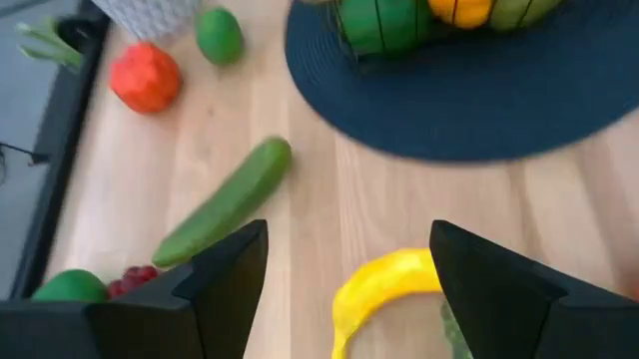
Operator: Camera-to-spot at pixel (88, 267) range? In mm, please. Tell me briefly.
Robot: 350 millimeters from the camera.
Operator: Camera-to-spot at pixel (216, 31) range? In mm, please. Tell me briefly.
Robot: 356 millimeters from the camera.
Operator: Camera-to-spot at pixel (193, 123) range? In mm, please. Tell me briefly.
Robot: 378 millimeters from the camera.
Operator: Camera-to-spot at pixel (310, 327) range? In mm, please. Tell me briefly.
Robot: 260 millimeters from the camera.
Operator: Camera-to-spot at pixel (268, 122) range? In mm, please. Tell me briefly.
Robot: 346 millimeters from the camera.
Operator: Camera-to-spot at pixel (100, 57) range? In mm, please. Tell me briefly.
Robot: 471 millimeters from the camera.
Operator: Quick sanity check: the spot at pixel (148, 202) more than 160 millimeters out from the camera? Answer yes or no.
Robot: Yes.
